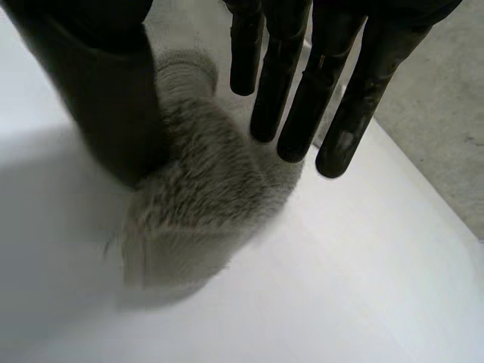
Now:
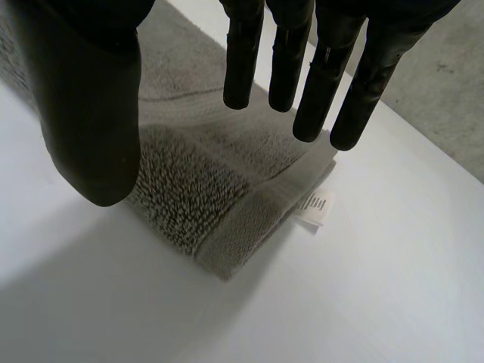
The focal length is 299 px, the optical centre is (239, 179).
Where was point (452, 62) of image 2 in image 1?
[479, 137]
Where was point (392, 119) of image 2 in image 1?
[418, 177]
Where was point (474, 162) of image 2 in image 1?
[483, 229]
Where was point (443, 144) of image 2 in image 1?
[457, 207]
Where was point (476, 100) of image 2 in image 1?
out of view
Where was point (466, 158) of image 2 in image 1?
[476, 224]
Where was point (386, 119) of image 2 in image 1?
[413, 177]
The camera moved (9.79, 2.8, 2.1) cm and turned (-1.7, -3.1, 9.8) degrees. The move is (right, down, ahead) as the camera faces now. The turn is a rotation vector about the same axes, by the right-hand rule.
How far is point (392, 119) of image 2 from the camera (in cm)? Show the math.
In image 1: (418, 177)
Lens distortion: small
Corrected for the turn = (418, 177) rotated by (1.7, 3.1, -9.8) degrees = (437, 135)
Shift in x = 437 - 392 = 45 px
Pixels from centre = 437 - 239 = 198 px
Depth = (focal length * move right - pixels from centre * move ahead) / shift = (299 * 9.79 - 198 * 2.1) / 45 = (2927.21 - 415.8) / 45 = 2511.41 / 45 = 55.8 cm
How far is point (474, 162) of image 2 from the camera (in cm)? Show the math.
In image 1: (483, 229)
Lens distortion: small
Corrected for the turn = (483, 229) rotated by (1.7, 3.1, -9.8) degrees = (515, 177)
Shift in x = 515 - 474 = 41 px
Pixels from centre = 515 - 239 = 276 px
Depth = (focal length * move right - pixels from centre * move ahead) / shift = (299 * 9.79 - 276 * 2.1) / 41 = (2927.21 - 579.6) / 41 = 2347.61 / 41 = 57.3 cm
